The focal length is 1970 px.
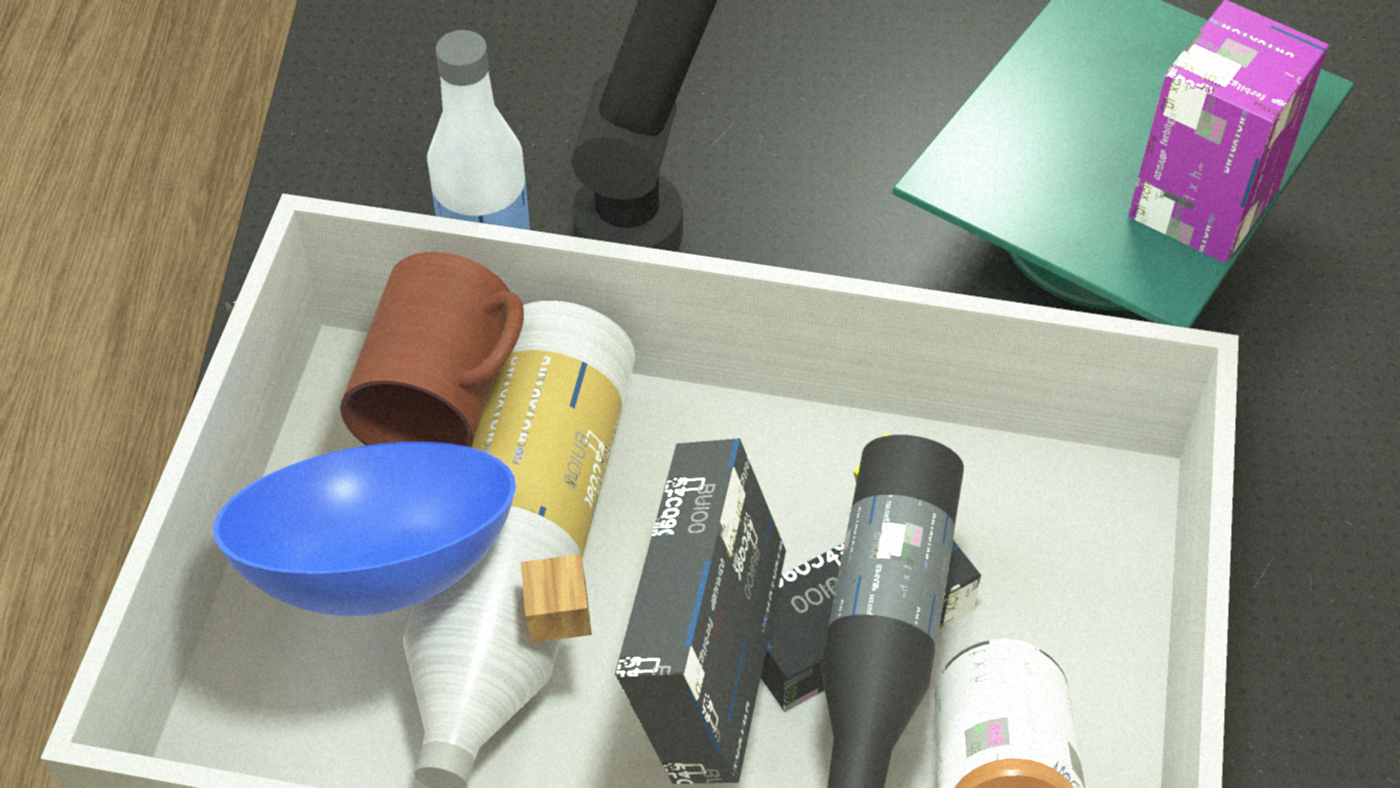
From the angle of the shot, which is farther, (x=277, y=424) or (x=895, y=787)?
(x=277, y=424)

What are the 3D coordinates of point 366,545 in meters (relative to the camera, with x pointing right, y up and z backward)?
(-0.195, -0.088, -1.153)

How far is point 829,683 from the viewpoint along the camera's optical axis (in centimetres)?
106.5

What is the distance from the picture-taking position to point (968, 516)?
1.250 m

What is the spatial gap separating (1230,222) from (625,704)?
0.475 meters

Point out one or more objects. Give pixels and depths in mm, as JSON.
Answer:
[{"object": "cube", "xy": [556, 598], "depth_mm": 1083}, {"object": "box", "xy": [1225, 129], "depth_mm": 1173}]

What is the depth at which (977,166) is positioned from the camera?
1299mm

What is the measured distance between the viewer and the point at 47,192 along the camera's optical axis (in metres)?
2.411

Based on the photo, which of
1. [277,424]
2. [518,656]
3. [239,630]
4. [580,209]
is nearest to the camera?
[518,656]

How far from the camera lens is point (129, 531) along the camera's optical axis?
2.120 metres

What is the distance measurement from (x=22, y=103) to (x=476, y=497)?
1597mm

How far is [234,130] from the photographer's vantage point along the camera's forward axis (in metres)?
2.474

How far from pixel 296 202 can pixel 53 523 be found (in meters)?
1.014

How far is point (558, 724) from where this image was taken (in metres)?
1.162

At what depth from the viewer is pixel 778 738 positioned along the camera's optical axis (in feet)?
3.796

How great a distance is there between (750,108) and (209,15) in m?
1.351

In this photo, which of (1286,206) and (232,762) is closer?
(232,762)

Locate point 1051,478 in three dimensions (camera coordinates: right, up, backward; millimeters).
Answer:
(226, -54, -1267)
